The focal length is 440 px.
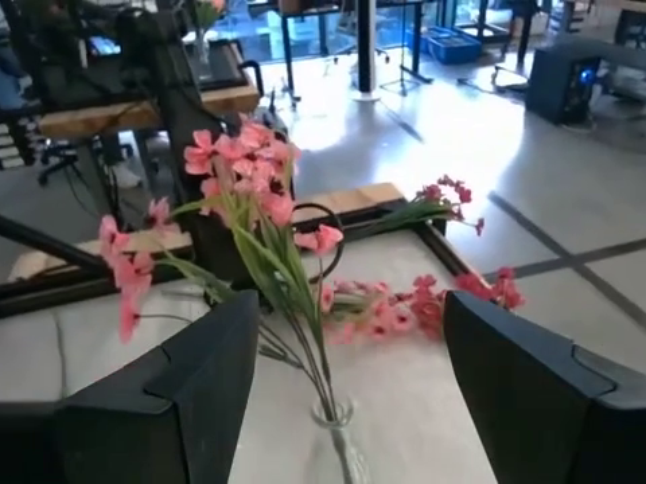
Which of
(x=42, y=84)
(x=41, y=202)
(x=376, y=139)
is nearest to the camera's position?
(x=42, y=84)

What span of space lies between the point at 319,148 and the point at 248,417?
293.1 centimetres

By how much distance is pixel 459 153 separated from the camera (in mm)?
3108

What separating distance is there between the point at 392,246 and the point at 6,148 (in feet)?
5.521

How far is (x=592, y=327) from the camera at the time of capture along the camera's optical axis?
5.639 feet

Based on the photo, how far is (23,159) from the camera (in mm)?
1733

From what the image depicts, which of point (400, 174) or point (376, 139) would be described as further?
point (376, 139)

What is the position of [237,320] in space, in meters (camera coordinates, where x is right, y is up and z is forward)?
(-0.017, -0.015, 0.086)

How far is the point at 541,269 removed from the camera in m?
2.025

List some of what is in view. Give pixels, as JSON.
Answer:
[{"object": "small clear vase", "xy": [331, 412]}]

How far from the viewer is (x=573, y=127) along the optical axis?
336.6 centimetres

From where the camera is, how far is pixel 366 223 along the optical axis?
2.757 feet

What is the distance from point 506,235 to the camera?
2266 mm

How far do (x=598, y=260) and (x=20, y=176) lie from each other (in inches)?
143.44

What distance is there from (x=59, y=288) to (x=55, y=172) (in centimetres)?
282.1

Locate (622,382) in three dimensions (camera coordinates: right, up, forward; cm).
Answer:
(4.4, -2.1, 6.4)

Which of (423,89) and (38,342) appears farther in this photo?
(423,89)

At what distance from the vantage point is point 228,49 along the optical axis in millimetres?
2201
